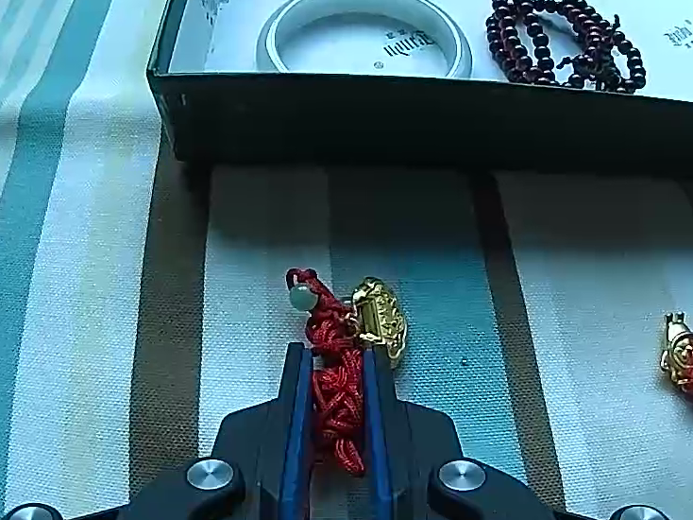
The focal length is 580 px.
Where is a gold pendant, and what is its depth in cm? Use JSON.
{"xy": [381, 320], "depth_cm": 13.2}
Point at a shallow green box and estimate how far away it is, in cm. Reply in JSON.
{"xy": [527, 138], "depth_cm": 15.2}
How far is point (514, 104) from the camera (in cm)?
14.0
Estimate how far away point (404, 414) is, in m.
0.097
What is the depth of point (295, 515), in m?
0.075
